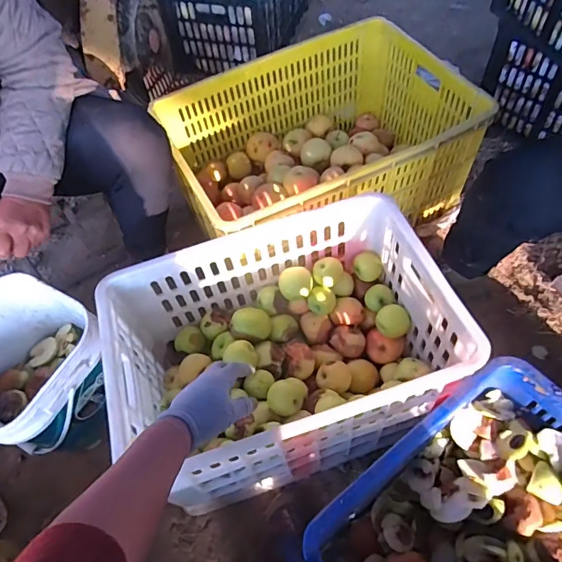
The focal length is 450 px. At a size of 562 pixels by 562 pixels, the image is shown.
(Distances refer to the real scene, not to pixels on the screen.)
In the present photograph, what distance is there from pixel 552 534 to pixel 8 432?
0.791m

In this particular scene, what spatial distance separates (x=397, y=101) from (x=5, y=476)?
1246mm

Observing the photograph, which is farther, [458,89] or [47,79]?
[458,89]

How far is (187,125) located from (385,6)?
1083 millimetres

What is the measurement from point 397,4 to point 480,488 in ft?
5.394

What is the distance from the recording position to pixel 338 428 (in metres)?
0.682

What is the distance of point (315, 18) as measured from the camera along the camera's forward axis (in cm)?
167.4

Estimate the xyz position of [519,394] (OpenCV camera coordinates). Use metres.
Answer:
(0.367, 0.175, 0.693)

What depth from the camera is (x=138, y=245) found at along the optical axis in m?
1.006

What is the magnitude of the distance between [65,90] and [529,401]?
0.880m

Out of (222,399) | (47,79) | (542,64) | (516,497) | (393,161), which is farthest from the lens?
(542,64)

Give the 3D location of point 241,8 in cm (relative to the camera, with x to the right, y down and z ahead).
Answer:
(-11.0, -76.1, 126.1)

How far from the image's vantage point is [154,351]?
92.7 cm

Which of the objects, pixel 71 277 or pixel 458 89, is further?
pixel 71 277

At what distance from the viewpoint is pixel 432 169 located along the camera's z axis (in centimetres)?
93.8

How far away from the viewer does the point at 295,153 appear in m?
1.149

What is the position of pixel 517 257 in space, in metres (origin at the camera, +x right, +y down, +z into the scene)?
(0.562, -0.056, 1.073)

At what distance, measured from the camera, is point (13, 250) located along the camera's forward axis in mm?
703

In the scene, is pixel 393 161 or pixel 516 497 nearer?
pixel 516 497

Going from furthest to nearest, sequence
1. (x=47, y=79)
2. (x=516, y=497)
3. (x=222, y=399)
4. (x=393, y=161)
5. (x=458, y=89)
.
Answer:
1. (x=458, y=89)
2. (x=393, y=161)
3. (x=47, y=79)
4. (x=516, y=497)
5. (x=222, y=399)

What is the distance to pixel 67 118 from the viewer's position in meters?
0.738

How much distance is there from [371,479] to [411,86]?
2.952 feet

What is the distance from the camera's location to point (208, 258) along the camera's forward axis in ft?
2.626
